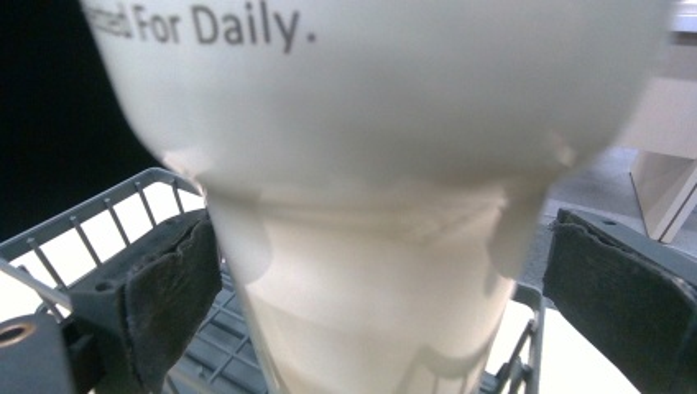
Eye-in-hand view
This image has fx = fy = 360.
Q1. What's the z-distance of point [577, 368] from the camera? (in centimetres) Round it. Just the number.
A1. 22

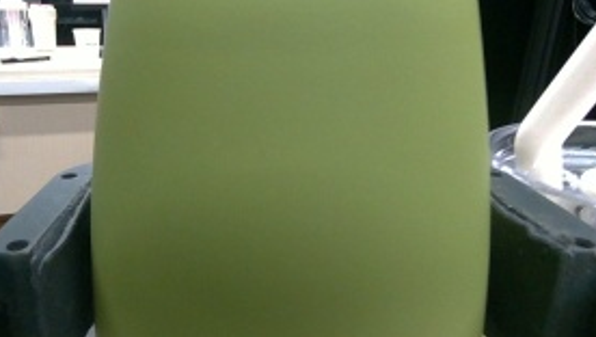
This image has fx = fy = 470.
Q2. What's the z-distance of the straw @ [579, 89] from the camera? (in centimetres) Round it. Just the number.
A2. 14

